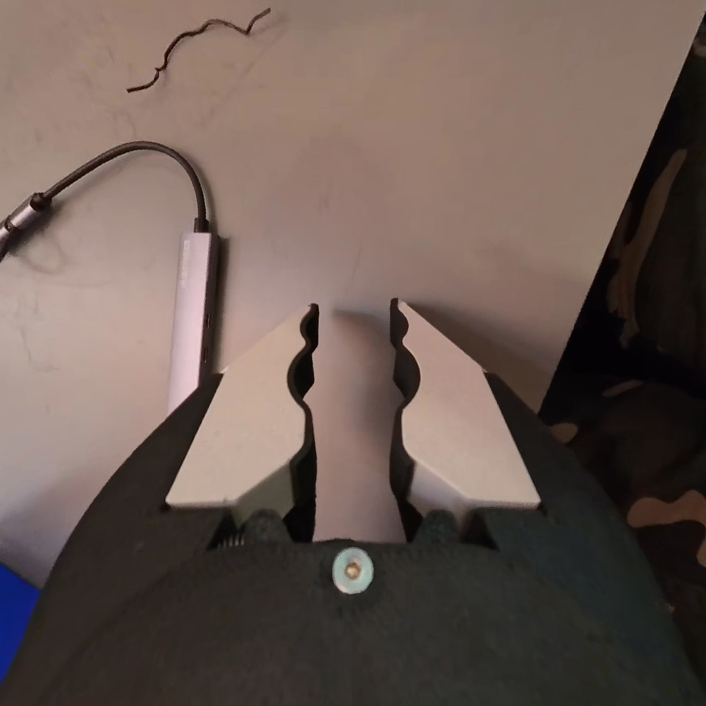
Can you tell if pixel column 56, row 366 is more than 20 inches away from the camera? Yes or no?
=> No
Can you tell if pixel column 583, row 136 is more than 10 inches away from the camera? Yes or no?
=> No
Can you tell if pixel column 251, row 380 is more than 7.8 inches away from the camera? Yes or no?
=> No
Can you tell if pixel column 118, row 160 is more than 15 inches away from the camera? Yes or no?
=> No
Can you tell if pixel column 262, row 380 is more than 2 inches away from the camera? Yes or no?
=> Yes
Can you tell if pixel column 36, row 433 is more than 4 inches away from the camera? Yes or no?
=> Yes
